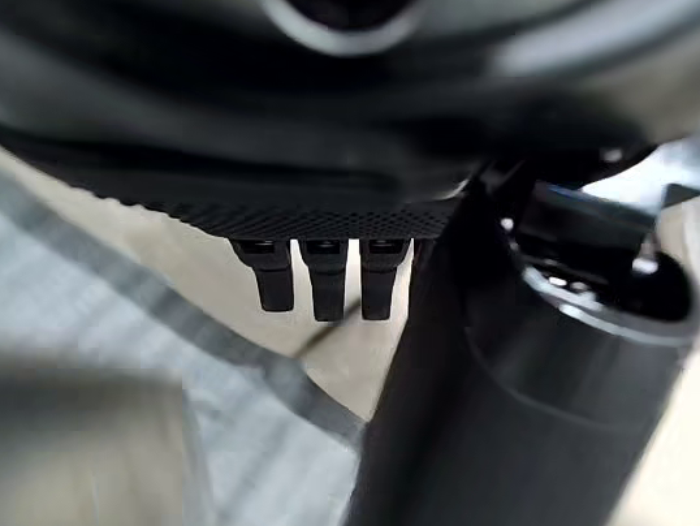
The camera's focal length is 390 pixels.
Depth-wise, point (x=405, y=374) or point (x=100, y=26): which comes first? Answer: Should be point (x=100, y=26).
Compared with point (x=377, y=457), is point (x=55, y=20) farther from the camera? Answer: no
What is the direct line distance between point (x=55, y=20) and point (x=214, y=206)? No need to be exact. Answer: Best guess: 0.03 metres.
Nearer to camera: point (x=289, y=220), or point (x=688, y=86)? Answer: Point (x=688, y=86) is closer to the camera.
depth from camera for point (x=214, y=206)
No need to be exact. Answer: It's 0.07 metres away.
